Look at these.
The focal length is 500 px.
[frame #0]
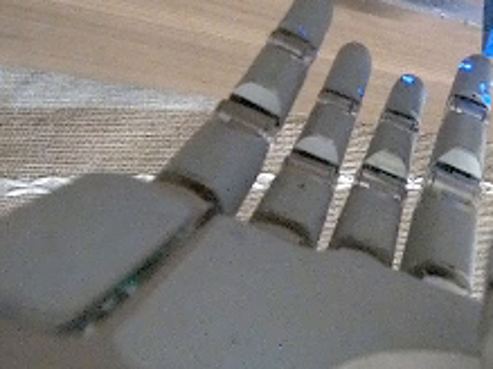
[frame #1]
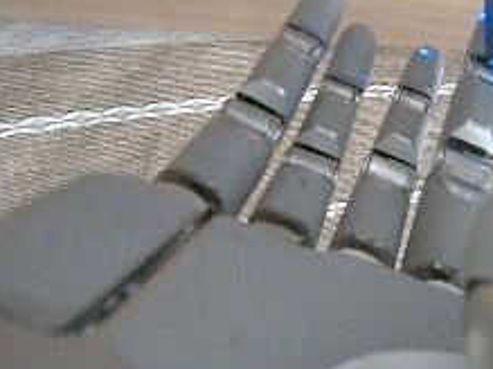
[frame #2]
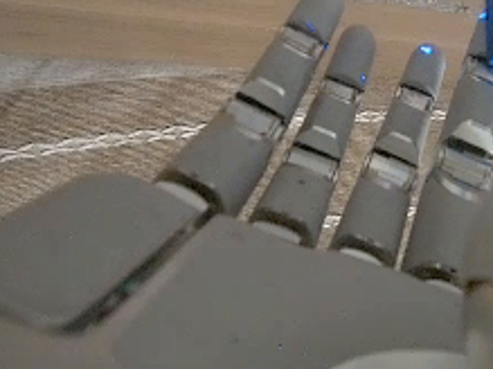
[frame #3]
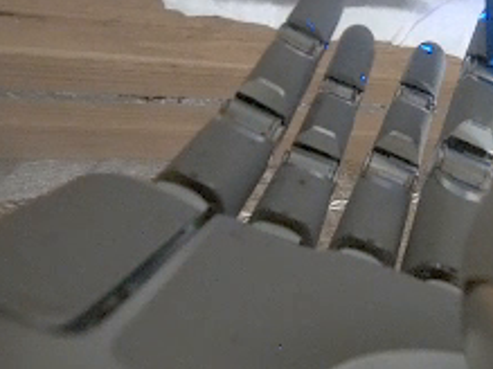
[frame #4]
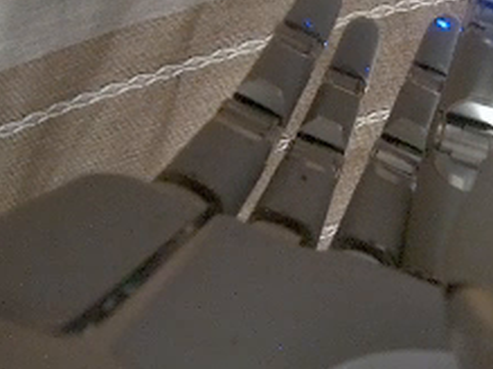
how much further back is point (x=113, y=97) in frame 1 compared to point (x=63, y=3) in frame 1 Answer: around 3.0 inches
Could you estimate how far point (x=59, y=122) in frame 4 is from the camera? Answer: around 24.5 inches
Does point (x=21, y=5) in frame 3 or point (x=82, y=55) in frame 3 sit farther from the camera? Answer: point (x=82, y=55) in frame 3
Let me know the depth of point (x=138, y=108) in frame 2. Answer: around 21.7 inches
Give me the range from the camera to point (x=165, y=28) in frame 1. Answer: around 18.1 inches
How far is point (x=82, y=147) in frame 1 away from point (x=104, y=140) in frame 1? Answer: around 0.7 inches
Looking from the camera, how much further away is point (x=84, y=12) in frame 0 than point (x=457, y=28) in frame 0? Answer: around 2.8 inches
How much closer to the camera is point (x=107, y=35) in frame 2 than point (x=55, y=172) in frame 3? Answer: 6.7 inches
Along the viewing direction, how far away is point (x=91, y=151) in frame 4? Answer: around 24.6 inches
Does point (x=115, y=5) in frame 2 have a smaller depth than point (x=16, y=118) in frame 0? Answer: yes
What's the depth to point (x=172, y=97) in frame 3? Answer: around 13.4 inches
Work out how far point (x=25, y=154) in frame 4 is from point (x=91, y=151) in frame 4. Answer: around 2.6 inches
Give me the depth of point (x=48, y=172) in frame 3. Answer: around 23.9 inches
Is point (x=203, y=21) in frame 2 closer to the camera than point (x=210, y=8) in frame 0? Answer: no
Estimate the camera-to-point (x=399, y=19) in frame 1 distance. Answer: around 15.4 inches
